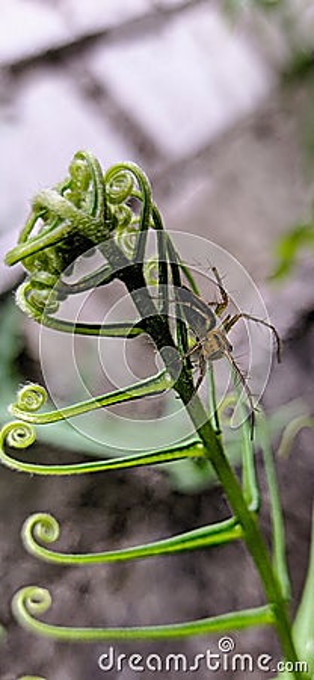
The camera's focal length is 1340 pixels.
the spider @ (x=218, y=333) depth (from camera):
134 mm
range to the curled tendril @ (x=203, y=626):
145 mm
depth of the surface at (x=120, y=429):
197 mm
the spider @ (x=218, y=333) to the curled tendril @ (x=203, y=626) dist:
33 mm
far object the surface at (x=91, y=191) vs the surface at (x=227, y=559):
The surface at (x=227, y=559)
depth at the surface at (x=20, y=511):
214 mm
